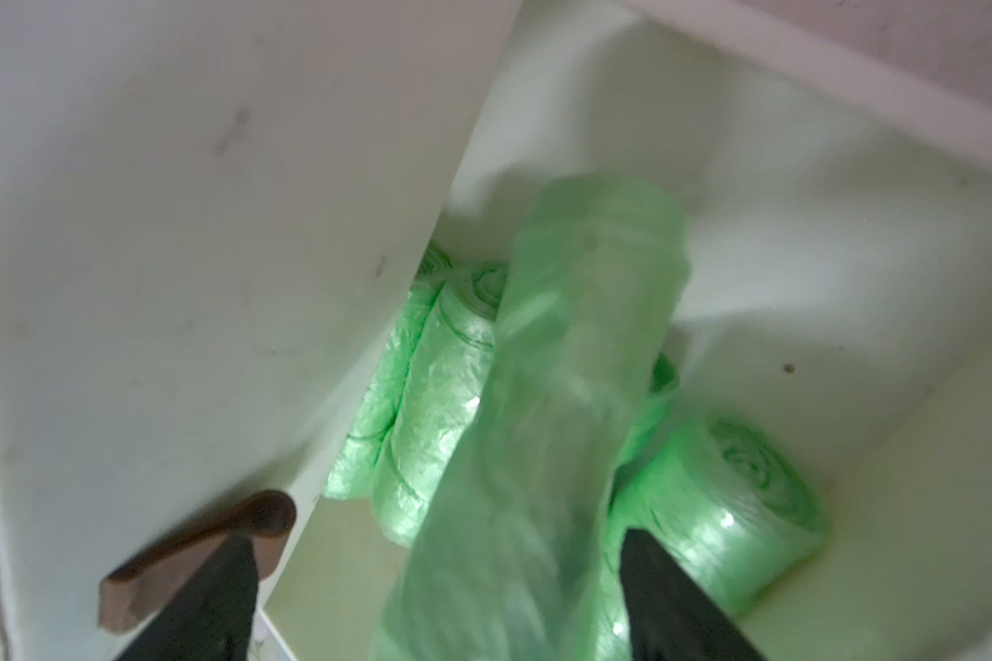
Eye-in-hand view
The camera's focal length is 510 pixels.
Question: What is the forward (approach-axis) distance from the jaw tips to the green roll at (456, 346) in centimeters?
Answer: Roughly 7.0 cm ahead of the tips.

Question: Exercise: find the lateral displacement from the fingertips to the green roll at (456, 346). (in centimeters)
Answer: Approximately 0.5 cm to the right.

